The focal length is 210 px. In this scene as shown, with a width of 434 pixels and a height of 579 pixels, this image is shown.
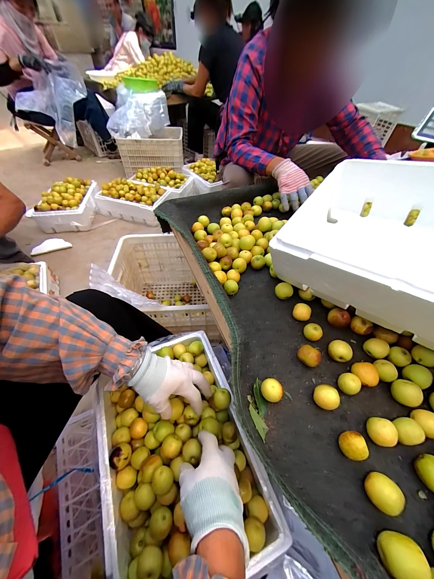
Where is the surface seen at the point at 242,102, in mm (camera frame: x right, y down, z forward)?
(79, -580, 657)

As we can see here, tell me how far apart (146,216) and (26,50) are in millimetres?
1833

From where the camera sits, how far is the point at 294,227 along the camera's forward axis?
401 mm

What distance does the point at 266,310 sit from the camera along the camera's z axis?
0.44 m

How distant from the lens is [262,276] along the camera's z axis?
19.63 inches

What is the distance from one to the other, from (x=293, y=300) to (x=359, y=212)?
236 millimetres

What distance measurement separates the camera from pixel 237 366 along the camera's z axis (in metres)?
0.31

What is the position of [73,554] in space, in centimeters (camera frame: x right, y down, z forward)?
(-26.3, 48.4, 38.7)

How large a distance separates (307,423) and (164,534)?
0.27 meters

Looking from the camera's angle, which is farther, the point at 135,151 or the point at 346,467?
the point at 135,151

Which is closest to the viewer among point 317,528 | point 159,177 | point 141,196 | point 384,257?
point 317,528

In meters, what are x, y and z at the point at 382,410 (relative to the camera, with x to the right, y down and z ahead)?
(0.250, 0.182, 0.320)

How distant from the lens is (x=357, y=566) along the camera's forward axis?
0.619 ft

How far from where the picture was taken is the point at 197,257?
0.44 m

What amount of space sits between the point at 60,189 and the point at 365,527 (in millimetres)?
1831

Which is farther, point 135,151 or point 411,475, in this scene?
point 135,151

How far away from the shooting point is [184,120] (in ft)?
6.59

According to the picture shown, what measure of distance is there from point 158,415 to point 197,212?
1.763ft

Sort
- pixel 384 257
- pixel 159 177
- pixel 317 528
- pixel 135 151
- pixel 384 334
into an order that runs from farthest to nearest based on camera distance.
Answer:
pixel 135 151, pixel 159 177, pixel 384 257, pixel 384 334, pixel 317 528

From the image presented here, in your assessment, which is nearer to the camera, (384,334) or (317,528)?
(317,528)

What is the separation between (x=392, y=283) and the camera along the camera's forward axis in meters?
0.26

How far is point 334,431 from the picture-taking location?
301 mm

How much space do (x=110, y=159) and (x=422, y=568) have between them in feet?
9.22
